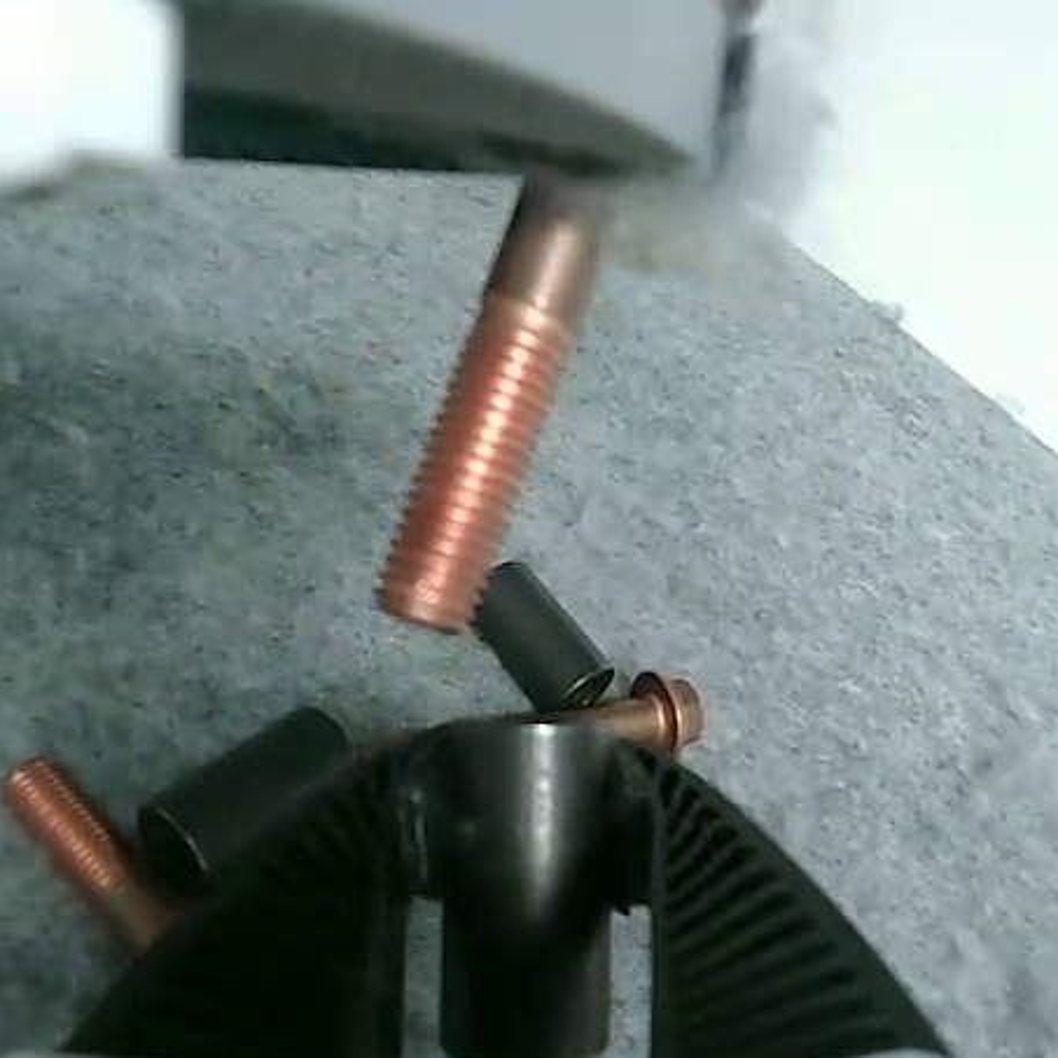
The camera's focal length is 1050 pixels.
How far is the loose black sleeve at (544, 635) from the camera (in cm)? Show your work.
Physical size ~ 1.8 cm
Opposite edges: (506, 668), (569, 615)
Size in the image = sqrt((569 - 506)**2 + (668 - 615)**2) = 82 px
Distance from the camera = focal length * physical size / size in the image = 1050 * 1.8 / 82 = 23.0 cm
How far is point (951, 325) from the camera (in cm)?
44.3
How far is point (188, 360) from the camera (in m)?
0.263
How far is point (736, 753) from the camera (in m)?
0.242
